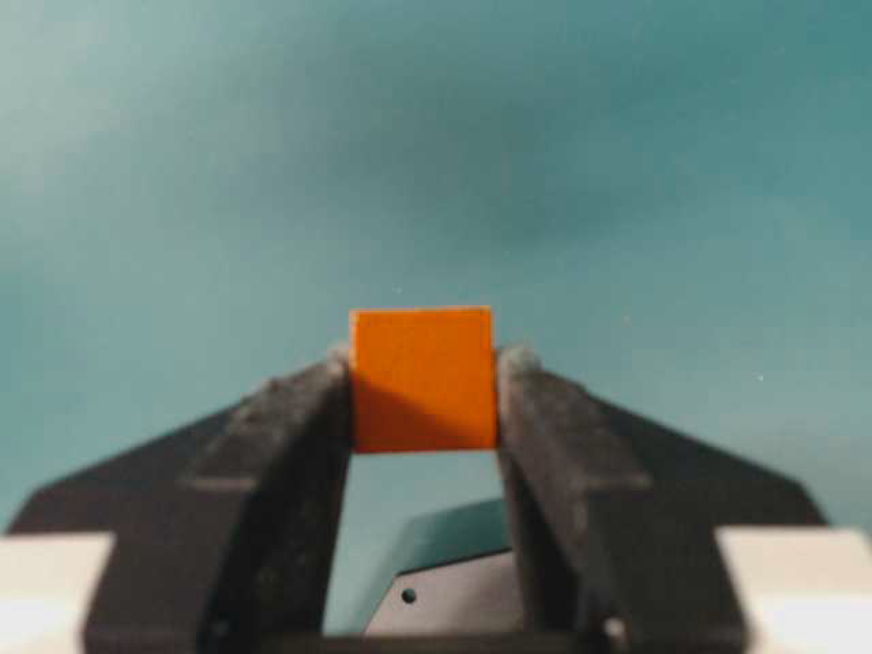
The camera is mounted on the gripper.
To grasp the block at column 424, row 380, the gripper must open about 0.9 inches.
